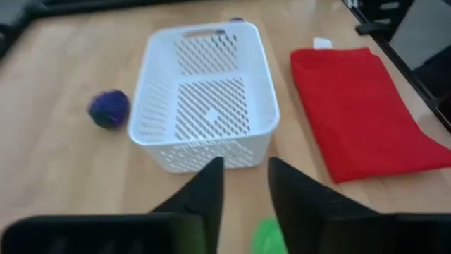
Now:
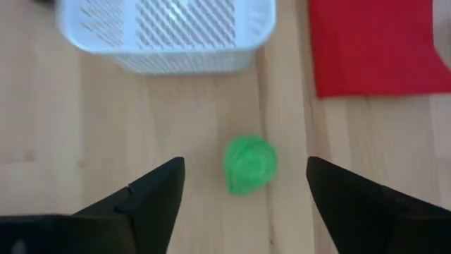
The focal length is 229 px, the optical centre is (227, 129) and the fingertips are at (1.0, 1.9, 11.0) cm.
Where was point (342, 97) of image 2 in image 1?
[358, 181]
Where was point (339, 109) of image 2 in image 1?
[358, 192]
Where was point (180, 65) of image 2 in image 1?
[208, 157]
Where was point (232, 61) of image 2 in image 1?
[251, 149]
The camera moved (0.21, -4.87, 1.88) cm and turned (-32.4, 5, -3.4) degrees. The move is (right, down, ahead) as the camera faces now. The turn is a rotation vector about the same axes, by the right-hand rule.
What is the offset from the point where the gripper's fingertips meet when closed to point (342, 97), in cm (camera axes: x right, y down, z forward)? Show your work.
Match in image 1: (358, 181)
Lens distortion: small
Corrected for the turn = (358, 181) rotated by (32.4, -5, 3.4) degrees = (336, 55)
Shift in y = 55 - 97 = -42 px
Pixels from centre = 55 - 129 = -74 px
Depth = (focal length * move down - pixels from centre * move ahead) / shift = (229 * (-4.87) - (-74) * 1.88) / (-42) = (-1115.23 - (-139.12)) / (-42) = -976.11 / (-42) = 23.2 cm
Right of the camera ~ 11.8 cm
Down from the camera ~ -3.2 cm
From the fingertips = (right, down, depth) - fingertips = (11.8, -3.2, 23.2) - (1.0, 1.9, 11.0) = (10.8, -5.1, 12.2) cm
Between the fingers? no
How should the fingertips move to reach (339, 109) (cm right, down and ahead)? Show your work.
Match in image 1: (358, 192)
Lens distortion: small
Corrected for the turn = (358, 192) rotated by (32.4, -5, 3.4) degrees = (332, 66)
Shift in y = 66 - 109 = -43 px
Pixels from centre = 66 - 129 = -63 px
Depth = (focal length * move down - pixels from centre * move ahead) / shift = (229 * (-4.87) - (-63) * 1.88) / (-43) = (-1115.23 - (-118.44)) / (-43) = -996.79 / (-43) = 23.2 cm
Right of the camera = (x - centre x) * depth / focal length = (339 - 227) * 23.2 / 229 = 11.3 cm
Down from the camera = (y - centre y) * depth / focal length = (109 - 129) * 23.2 / 229 = -2.0 cm
From the fingertips = (right, down, depth) - fingertips = (11.3, -2.0, 23.2) - (1.0, 1.9, 11.0) = (10.3, -3.9, 12.2) cm
Between the fingers? no
